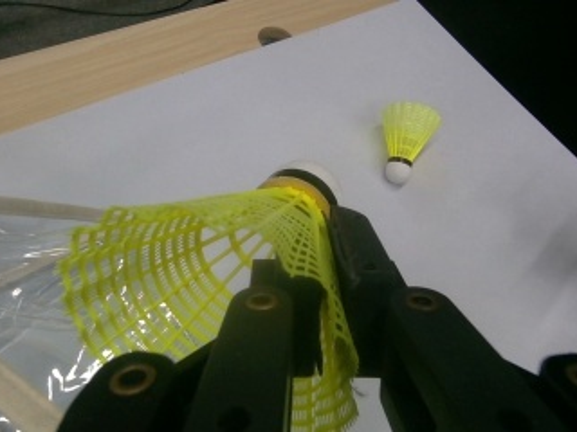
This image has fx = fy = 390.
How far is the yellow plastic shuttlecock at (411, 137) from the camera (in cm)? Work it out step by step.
Actual size ≈ 7.3 cm
Edges: (411, 103), (411, 173)
Size in the image = 173 − 103 = 70 px
Depth = focal length × actual size ÷ size in the image = 390 × 7.3 ÷ 70 = 40.7 cm
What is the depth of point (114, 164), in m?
0.351
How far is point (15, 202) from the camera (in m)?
0.216
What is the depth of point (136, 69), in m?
0.431
